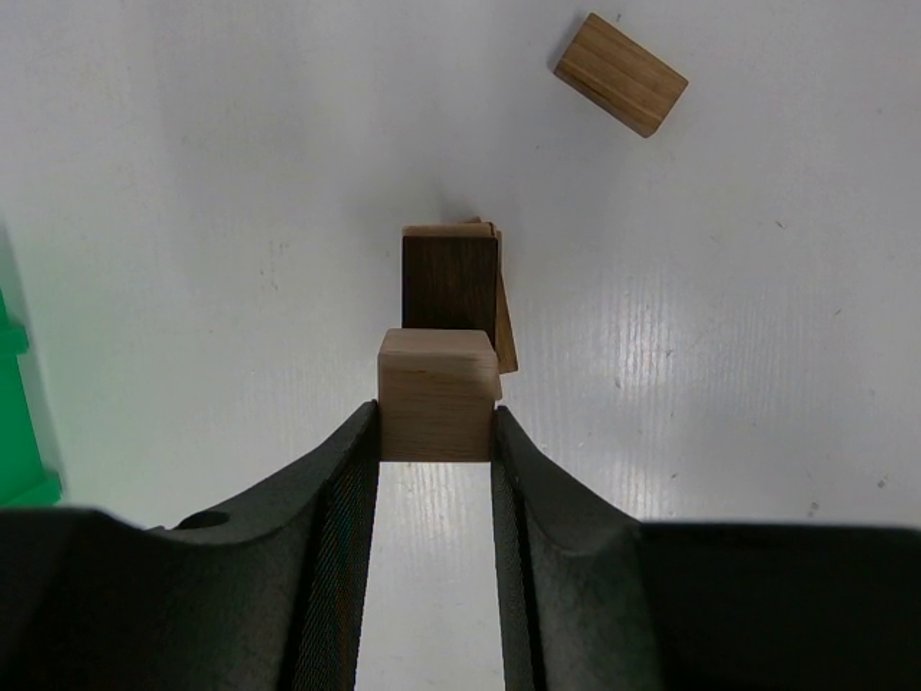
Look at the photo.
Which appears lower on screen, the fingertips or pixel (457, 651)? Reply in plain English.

In the photo, pixel (457, 651) appears lower than the fingertips.

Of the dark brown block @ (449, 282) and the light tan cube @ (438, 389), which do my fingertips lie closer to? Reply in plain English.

The light tan cube.

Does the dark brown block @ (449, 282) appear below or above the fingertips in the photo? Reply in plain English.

The dark brown block @ (449, 282) appears above the fingertips in the photo.

